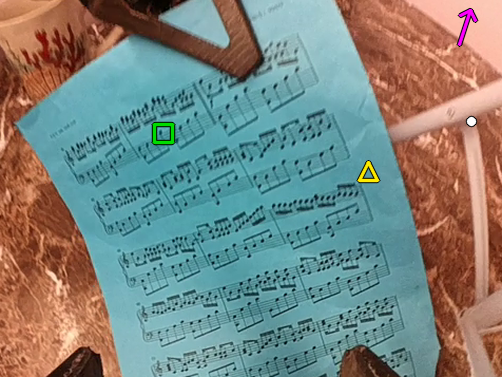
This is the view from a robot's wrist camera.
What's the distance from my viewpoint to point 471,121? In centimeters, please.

17.2 centimeters

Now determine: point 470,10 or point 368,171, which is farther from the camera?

point 470,10

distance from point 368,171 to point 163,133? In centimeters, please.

10.5 centimeters

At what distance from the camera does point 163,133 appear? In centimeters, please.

18.3 centimeters

